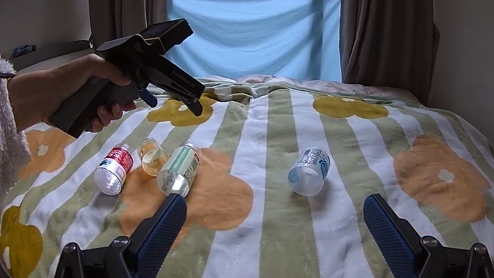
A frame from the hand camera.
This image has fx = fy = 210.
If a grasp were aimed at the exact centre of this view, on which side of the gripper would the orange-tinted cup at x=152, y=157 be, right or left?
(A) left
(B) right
A

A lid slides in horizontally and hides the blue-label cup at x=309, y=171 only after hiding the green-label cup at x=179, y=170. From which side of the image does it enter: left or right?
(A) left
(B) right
A

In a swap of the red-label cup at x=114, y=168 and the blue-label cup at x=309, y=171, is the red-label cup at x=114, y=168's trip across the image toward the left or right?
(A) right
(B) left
A

